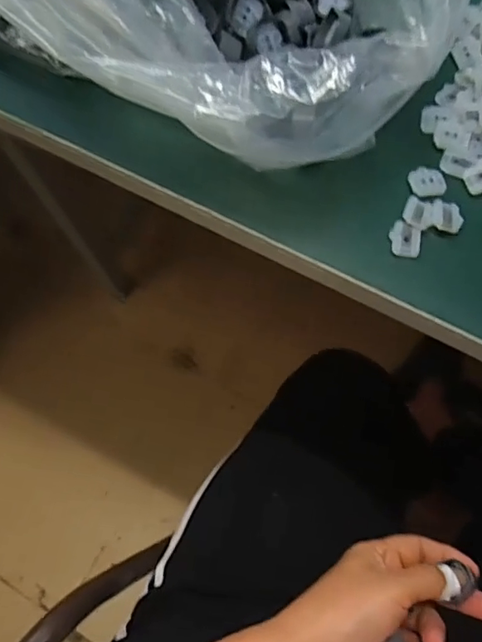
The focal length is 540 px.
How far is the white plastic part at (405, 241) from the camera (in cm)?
31.2
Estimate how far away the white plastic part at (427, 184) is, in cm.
32.5
